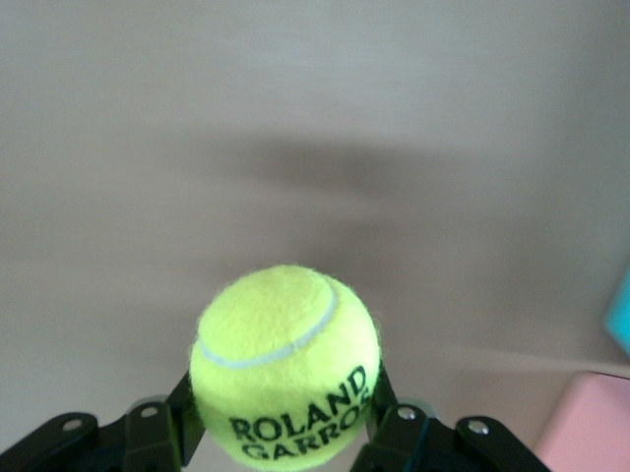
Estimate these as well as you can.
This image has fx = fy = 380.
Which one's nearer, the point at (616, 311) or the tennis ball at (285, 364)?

The tennis ball at (285, 364)

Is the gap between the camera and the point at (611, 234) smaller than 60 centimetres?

Yes

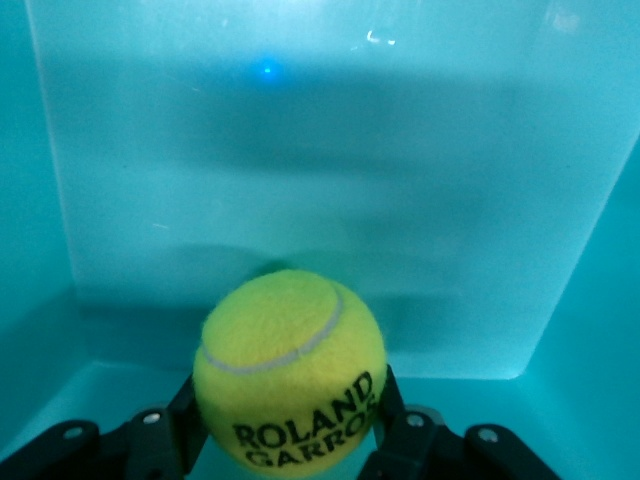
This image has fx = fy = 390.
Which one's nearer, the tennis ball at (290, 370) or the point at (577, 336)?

The tennis ball at (290, 370)

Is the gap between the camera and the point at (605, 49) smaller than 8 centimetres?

No

